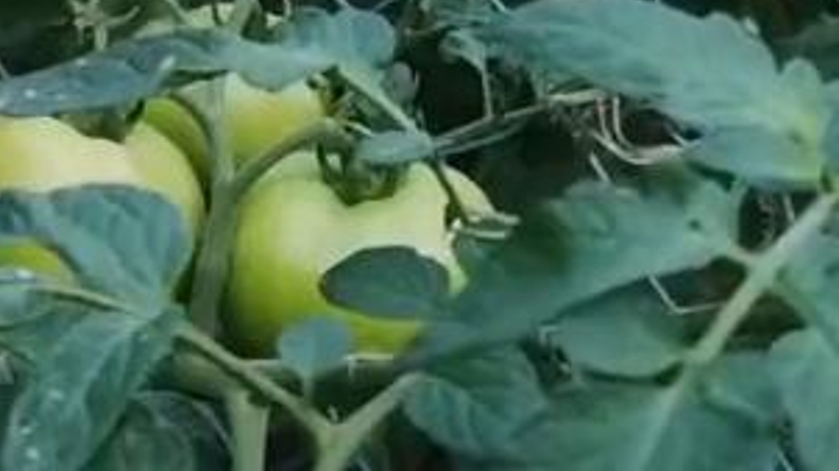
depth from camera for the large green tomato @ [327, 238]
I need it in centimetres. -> 95.5 centimetres
